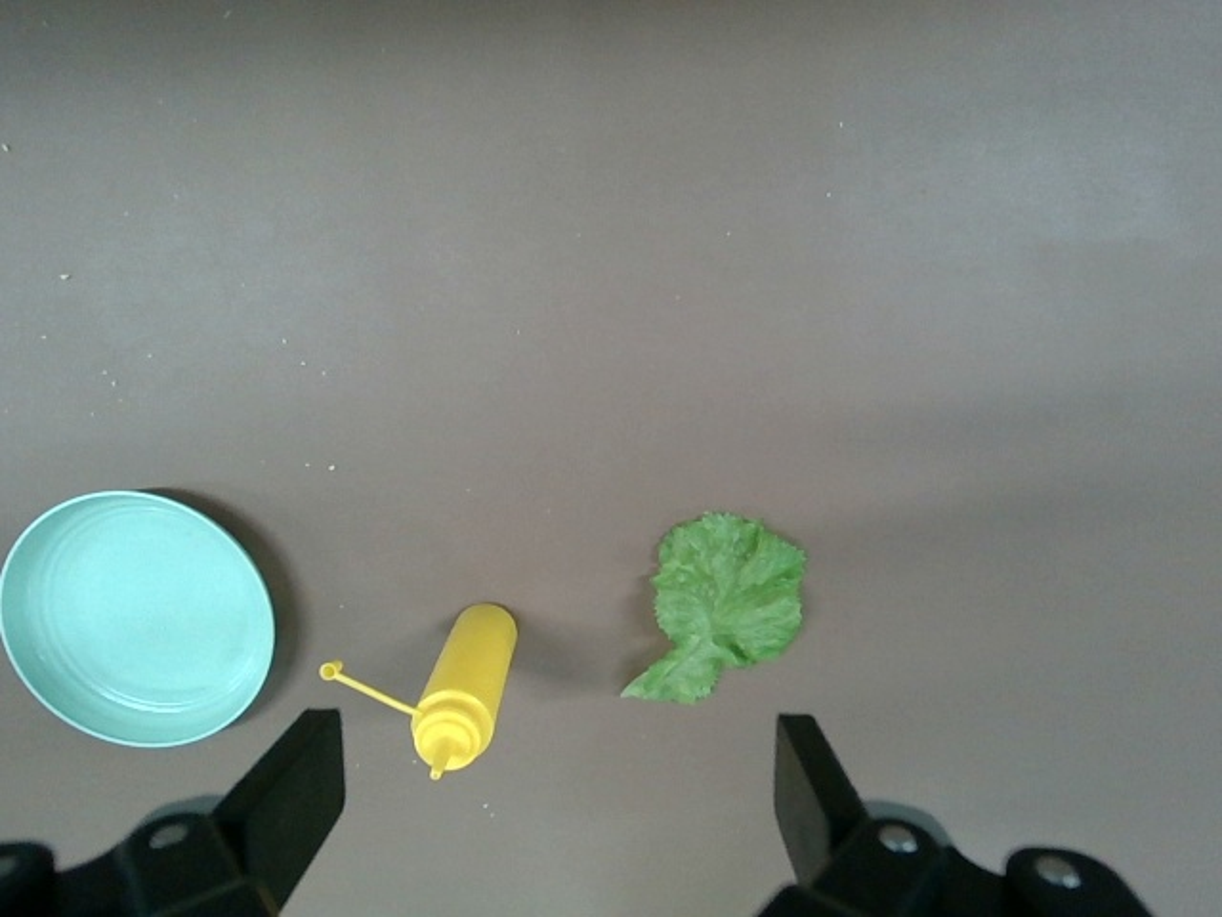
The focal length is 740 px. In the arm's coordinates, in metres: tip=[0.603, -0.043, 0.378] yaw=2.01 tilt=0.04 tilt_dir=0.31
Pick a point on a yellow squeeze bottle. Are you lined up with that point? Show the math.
Yellow squeeze bottle: at (464, 682)
Where the gripper would land: (598, 461)
Offset right in the image ≈ -0.078 m
Offset up in the image ≈ -0.112 m
Image right, in the arm's axes = (cos(yaw), sin(yaw)) = (cos(2.01), sin(2.01)) = (-0.425, 0.905)
Image up, in the arm's axes = (-sin(yaw), cos(yaw)) = (-0.905, -0.425)
Move = offset right × image right + offset up × image up = -0.078 × (-0.425, 0.905) + (-0.112) × (-0.905, -0.425) = (0.135, -0.023) m
Goal = tip + move = (0.603, -0.043) + (0.135, -0.023) = (0.738, -0.066) m
Length of the move = √(0.135² + (-0.023)²) = 0.137 m
Lined up (within 0.02 m)? 0.137 ≥ 0.02, so no
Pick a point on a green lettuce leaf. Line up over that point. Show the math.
Green lettuce leaf: at (730, 602)
Where the gripper would land: (598, 461)
Offset right in the image ≈ 0.096 m
Offset up in the image ≈ -0.106 m
Image right, in the arm's axes = (cos(yaw), sin(yaw)) = (cos(2.01), sin(2.01)) = (-0.425, 0.905)
Image up, in the arm's axes = (-sin(yaw), cos(yaw)) = (-0.905, -0.425)
Move = offset right × image right + offset up × image up = 0.096 × (-0.425, 0.905) + (-0.106) × (-0.905, -0.425) = (0.055, 0.132) m
Goal = tip + move = (0.603, -0.043) + (0.055, 0.132) = (0.658, 0.089) m
Length of the move = √(0.055² + 0.132²) = 0.143 m
Lined up to begin with (within 0.02 m)? 0.143 ≥ 0.02, so no
